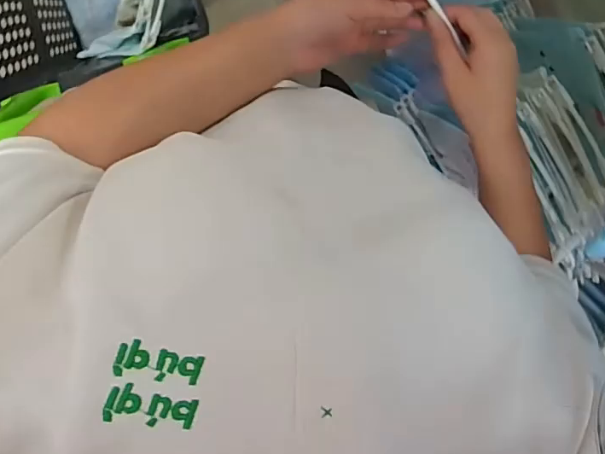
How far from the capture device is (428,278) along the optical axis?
227mm

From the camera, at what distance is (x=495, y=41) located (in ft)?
1.321

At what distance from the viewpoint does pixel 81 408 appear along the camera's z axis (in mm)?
171

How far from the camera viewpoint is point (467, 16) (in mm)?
402

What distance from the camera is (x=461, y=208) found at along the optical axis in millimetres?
262

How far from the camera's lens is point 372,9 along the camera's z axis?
0.386 metres

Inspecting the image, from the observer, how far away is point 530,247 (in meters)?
0.436

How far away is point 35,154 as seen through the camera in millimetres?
301

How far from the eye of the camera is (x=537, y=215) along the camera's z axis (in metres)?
0.436
